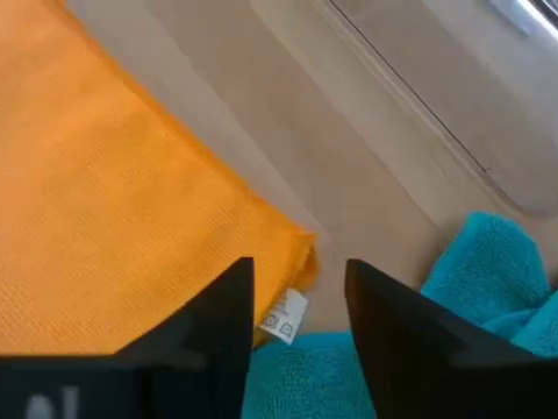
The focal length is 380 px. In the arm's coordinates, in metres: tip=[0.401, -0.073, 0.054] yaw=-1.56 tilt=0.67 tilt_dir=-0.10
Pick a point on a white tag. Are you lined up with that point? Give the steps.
White tag: pixel (284, 314)
Going straight down, the gripper lands at: (284, 293)
Error right in the picture ≈ 0.000 m
Error up in the picture ≈ -0.009 m
Picture right, in the arm's axes = (cos(yaw), sin(yaw)) = (cos(-1.56), sin(-1.56)) = (0.011, -1.000)
Picture up, in the arm's axes = (-sin(yaw), cos(yaw)) = (1.000, 0.011)
Move = error right × picture right + error up × picture up = 0.000 × (0.011, -1.000) + (-0.009) × (1.000, 0.011) = (-0.009, 0.000) m
New position = tip + move = (0.401, -0.073) + (-0.009, 0.000) = (0.392, -0.073) m
Distance to move = √((-0.009)² + 0.000²) = 0.009 m
Lined up (within 0.02 m)? 0.009 < 0.02, so yes
